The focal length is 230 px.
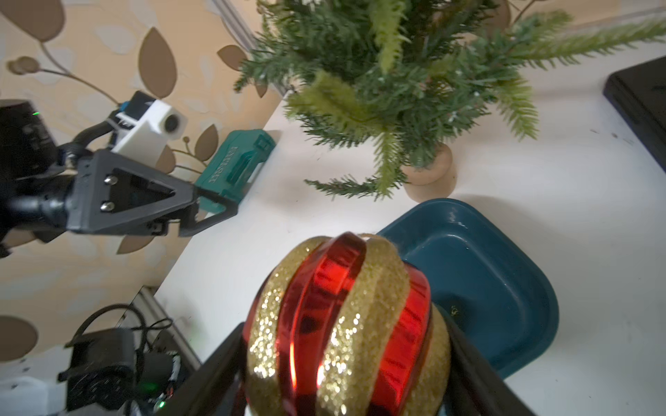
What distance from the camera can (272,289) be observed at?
78 millimetres

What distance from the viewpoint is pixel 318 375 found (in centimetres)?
6.1

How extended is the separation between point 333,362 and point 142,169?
0.244 metres

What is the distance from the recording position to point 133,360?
36.2 centimetres

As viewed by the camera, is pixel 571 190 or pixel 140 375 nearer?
pixel 571 190

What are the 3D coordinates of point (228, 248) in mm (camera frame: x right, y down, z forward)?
(-256, 95, 543)

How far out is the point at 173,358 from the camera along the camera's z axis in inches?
16.86

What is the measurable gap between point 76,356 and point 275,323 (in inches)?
18.39

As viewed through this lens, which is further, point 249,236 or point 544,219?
point 249,236

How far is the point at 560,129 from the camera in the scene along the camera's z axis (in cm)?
31.4

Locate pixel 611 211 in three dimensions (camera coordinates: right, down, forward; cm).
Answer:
(29.3, 0.7, 24.9)

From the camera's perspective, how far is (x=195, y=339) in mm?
451

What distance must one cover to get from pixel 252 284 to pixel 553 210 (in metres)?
0.475

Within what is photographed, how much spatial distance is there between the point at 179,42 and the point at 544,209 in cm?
87.7

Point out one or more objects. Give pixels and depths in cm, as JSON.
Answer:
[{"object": "red-and-gold ball", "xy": [346, 324], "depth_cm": 6.5}]

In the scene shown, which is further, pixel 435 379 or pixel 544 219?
pixel 544 219

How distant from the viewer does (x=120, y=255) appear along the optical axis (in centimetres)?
60.5

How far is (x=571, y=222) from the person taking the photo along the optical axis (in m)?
0.261
